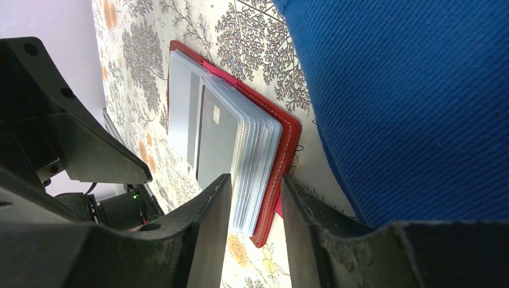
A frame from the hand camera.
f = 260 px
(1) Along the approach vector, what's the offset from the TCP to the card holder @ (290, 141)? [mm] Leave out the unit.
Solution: 9
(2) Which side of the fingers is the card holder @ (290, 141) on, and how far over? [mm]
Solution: 19 to the right
